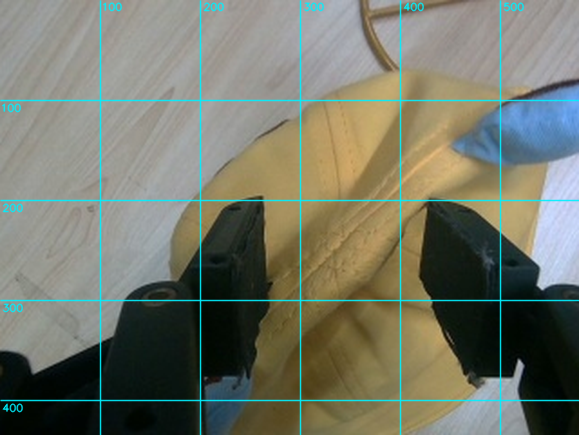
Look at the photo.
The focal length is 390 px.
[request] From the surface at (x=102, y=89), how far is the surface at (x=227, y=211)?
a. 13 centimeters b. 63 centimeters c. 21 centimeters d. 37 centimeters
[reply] c. 21 centimeters
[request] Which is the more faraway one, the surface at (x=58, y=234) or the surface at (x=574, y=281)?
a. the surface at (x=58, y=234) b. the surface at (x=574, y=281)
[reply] a. the surface at (x=58, y=234)
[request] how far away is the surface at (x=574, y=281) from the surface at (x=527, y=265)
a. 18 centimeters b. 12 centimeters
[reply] a. 18 centimeters
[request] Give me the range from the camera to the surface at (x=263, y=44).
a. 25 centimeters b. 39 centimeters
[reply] a. 25 centimeters
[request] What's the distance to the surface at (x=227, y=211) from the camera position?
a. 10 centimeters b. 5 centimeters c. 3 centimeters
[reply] a. 10 centimeters
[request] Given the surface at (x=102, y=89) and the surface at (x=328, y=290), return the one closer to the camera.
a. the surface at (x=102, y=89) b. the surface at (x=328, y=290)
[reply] b. the surface at (x=328, y=290)
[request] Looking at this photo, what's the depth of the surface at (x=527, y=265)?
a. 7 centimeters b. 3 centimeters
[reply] a. 7 centimeters
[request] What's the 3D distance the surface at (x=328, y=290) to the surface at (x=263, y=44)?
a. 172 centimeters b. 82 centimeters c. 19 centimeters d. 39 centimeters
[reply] c. 19 centimeters
